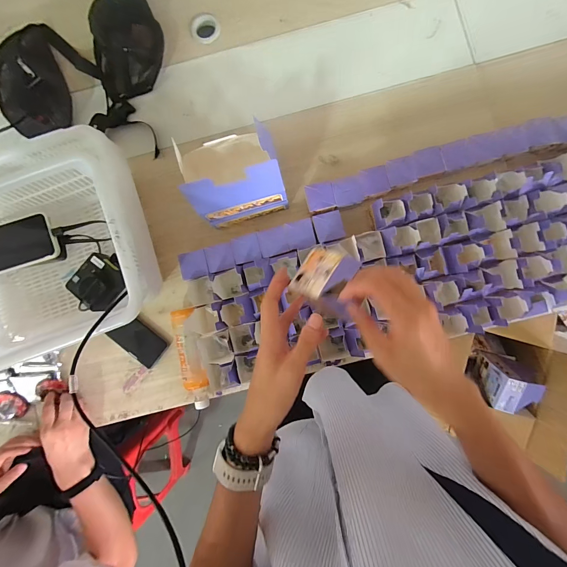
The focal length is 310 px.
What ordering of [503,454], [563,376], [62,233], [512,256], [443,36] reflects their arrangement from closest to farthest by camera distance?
1. [503,454]
2. [62,233]
3. [512,256]
4. [443,36]
5. [563,376]

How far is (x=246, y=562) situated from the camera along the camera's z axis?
343 millimetres

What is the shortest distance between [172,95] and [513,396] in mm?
1383

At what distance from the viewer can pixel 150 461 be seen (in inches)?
64.49

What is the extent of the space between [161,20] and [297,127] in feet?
1.439

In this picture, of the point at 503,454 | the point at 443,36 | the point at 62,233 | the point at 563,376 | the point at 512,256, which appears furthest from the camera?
the point at 563,376

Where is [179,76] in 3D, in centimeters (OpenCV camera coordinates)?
(-25.5, -51.6, 74.7)

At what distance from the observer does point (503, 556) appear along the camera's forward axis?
0.822 feet

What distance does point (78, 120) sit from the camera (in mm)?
753

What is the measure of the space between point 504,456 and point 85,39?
112.7cm

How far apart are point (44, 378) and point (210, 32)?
92.0 cm

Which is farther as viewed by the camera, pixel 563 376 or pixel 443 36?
pixel 563 376

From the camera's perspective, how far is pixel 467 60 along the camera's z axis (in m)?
0.702

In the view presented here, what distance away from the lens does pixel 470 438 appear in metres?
0.294

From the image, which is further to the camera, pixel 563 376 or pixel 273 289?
pixel 563 376

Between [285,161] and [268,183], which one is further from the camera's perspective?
[285,161]

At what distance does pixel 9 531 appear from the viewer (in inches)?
32.10

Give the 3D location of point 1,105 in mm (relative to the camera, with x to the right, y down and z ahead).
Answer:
(-690, -442, 761)

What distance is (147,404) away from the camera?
2.500 feet

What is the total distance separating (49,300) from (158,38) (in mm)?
651

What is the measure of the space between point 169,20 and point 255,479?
967 mm

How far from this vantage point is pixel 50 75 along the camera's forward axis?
2.453ft

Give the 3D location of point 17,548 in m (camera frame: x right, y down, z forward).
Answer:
(-0.592, 0.587, 0.759)
